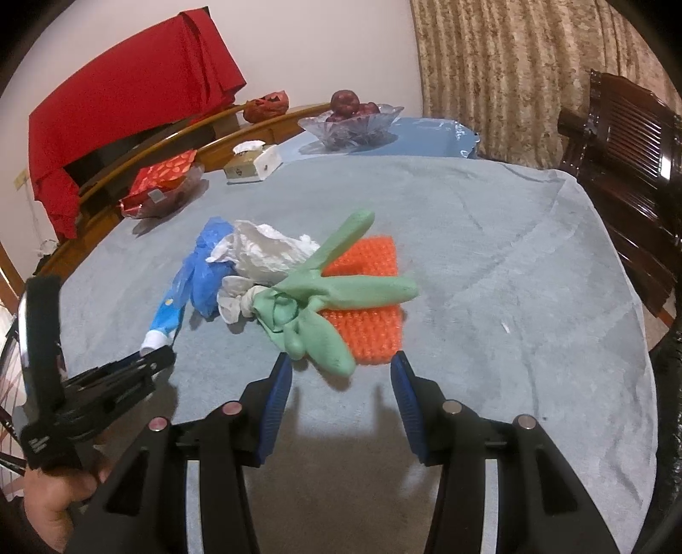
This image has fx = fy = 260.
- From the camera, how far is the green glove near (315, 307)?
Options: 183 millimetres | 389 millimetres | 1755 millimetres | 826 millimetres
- 183 millimetres
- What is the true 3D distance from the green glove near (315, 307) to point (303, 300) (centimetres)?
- 1.8 centimetres.
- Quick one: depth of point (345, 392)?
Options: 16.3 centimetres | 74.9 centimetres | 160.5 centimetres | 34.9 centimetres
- 16.3 centimetres
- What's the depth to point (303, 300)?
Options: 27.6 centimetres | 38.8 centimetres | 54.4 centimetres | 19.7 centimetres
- 19.7 centimetres
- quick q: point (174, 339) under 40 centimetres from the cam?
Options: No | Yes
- Yes
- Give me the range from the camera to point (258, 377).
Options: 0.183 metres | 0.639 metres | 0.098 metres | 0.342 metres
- 0.183 metres
